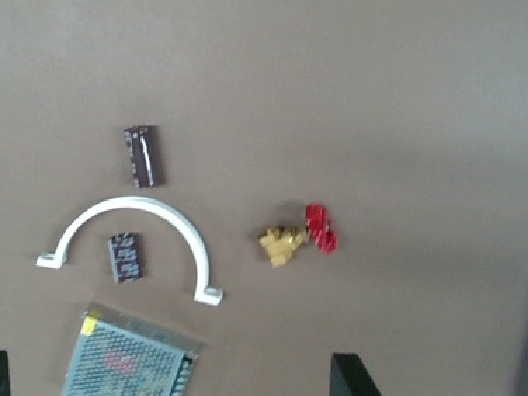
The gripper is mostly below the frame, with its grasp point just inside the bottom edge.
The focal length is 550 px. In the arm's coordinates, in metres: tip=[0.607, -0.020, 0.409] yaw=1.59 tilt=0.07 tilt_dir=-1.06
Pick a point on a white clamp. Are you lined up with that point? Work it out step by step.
White clamp: at (209, 297)
Spot straight below the gripper: (219, 187)
Error right in the picture ≈ -0.012 m
Error up in the picture ≈ -0.113 m
Picture right, in the arm's axes = (cos(yaw), sin(yaw)) = (cos(1.59), sin(1.59)) = (-0.019, 1.000)
Picture up, in the arm's axes = (-sin(yaw), cos(yaw)) = (-1.000, -0.019)
Move = error right · picture right + error up · picture up = -0.012 · (-0.019, 1.000) + (-0.113) · (-1.000, -0.019) = (0.113, -0.010) m
New position = tip + move = (0.607, -0.020) + (0.113, -0.010) = (0.720, -0.030) m
Length of the move = √(0.113² + (-0.010)²) = 0.113 m
Lined up (within 0.02 m)? 0.113 ≥ 0.02, so no
